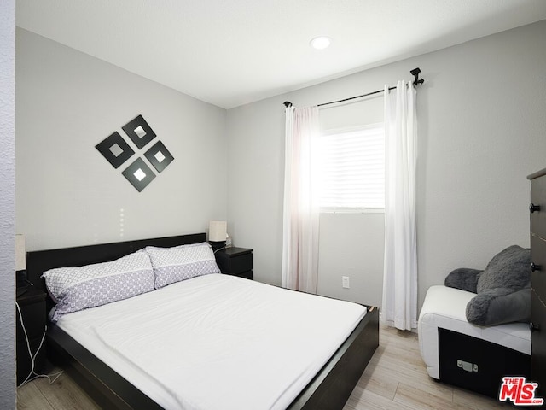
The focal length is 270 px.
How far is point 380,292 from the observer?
9.27ft

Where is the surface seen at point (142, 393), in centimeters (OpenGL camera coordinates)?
(-61, -87, -123)

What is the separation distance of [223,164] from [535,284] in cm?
355

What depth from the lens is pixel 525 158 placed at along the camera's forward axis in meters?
2.16

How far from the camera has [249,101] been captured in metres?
3.76

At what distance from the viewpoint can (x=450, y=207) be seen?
2.45 meters

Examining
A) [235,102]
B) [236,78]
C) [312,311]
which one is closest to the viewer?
[312,311]

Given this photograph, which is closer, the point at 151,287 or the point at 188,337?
the point at 188,337

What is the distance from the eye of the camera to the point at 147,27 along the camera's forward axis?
7.09 feet

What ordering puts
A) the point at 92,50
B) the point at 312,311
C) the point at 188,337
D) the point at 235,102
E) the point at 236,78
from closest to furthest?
the point at 188,337 → the point at 312,311 → the point at 92,50 → the point at 236,78 → the point at 235,102

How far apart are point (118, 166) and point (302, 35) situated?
7.24 ft

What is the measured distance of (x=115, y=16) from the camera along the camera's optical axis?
2033mm

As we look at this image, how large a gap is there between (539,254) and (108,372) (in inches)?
89.5

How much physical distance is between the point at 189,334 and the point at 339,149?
239cm

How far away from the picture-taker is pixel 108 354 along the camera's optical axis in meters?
1.54

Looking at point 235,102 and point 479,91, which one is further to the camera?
point 235,102

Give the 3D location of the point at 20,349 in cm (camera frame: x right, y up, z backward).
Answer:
(-171, -98, -181)

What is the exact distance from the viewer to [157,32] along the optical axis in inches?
87.6

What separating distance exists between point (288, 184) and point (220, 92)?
4.87 ft

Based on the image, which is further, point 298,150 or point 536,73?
point 298,150

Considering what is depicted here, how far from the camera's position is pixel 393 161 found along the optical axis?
267 centimetres

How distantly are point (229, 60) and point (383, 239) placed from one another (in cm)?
242

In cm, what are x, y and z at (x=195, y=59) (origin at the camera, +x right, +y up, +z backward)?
(-77, 145, -265)
